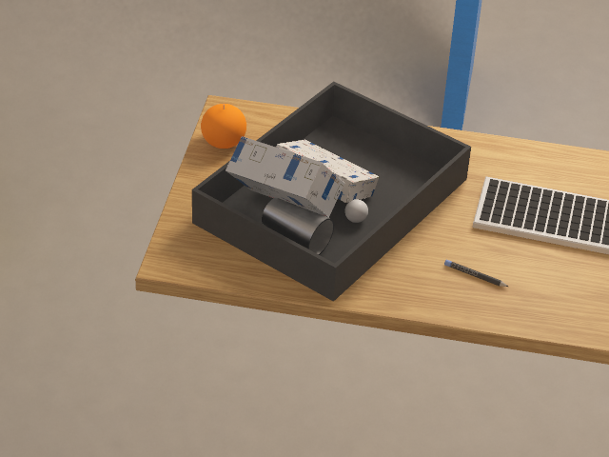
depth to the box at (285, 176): 2.40m.
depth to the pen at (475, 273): 2.43m.
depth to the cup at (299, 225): 2.42m.
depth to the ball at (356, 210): 2.50m.
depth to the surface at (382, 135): 2.69m.
